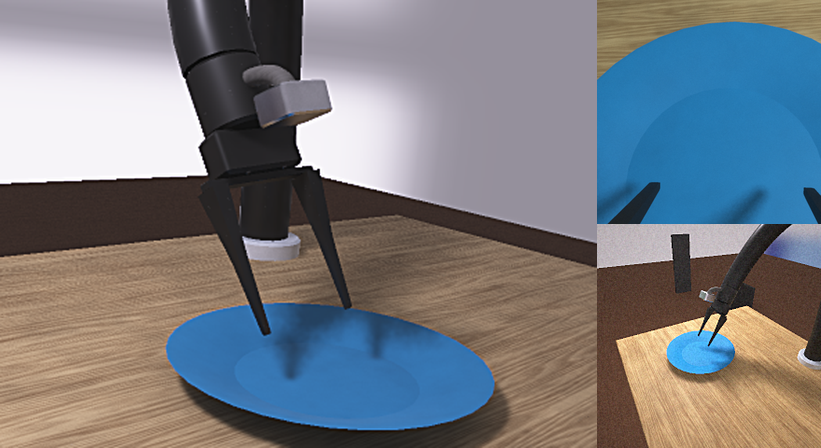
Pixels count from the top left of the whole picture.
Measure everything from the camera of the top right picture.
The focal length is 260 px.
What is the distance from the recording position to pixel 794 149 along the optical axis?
17.8cm

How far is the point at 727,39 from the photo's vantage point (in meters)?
0.209

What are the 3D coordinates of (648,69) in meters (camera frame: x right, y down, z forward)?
(-0.047, -0.033, 0.212)

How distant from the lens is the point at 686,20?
24.7 centimetres

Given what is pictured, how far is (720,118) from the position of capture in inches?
7.77

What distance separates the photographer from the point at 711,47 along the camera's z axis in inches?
8.29

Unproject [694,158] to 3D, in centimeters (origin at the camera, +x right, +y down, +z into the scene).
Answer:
(-1.0, 3.3, 18.9)

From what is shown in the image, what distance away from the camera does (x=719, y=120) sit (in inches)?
7.75

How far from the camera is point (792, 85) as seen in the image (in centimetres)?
19.2

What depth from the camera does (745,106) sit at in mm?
197

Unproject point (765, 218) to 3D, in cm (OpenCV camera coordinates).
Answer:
(3.6, 6.8, 16.5)

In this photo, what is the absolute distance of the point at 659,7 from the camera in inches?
10.19
